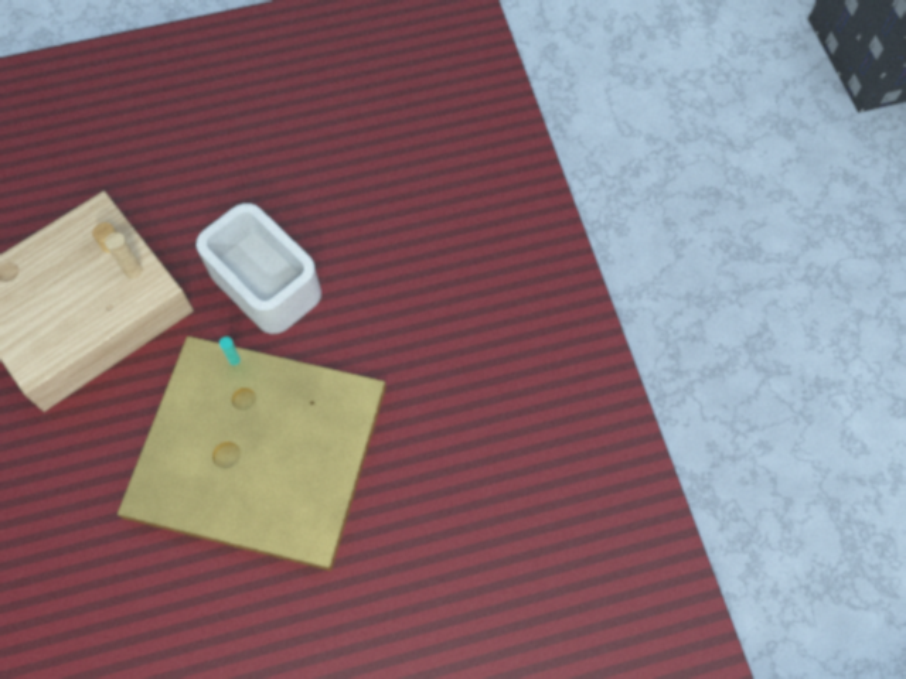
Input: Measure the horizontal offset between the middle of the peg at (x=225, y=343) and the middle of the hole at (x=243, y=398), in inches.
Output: about 1.6 inches
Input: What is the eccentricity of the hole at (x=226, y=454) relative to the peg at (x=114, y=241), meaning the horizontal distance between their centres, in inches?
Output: about 7.6 inches
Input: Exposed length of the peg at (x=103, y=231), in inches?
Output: about 0.9 inches
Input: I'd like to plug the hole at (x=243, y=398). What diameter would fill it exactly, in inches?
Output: about 0.9 inches
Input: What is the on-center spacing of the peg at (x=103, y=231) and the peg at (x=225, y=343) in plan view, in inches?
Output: about 6.3 inches
